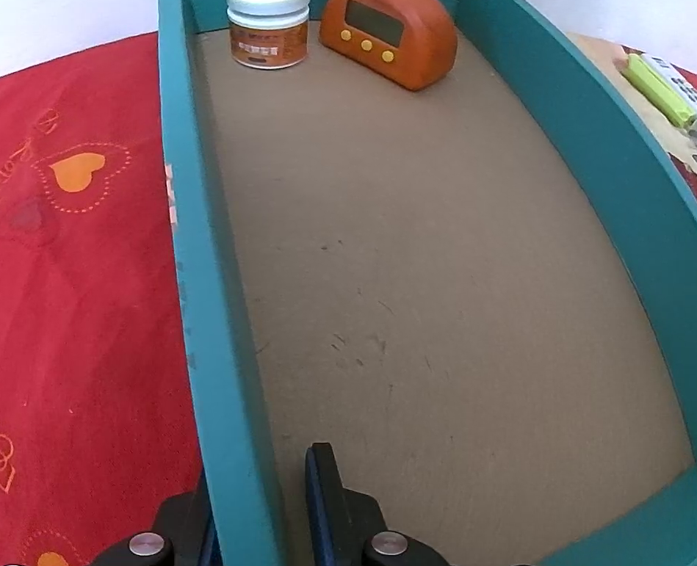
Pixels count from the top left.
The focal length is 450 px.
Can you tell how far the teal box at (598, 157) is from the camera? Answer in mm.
182

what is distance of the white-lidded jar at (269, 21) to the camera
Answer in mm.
195

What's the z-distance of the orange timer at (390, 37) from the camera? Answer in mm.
201

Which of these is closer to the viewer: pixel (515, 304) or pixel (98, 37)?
pixel (515, 304)

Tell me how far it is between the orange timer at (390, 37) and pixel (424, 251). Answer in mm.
114

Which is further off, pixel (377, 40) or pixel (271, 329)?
pixel (377, 40)

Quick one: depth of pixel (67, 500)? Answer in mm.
112

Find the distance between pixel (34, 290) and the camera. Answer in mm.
145

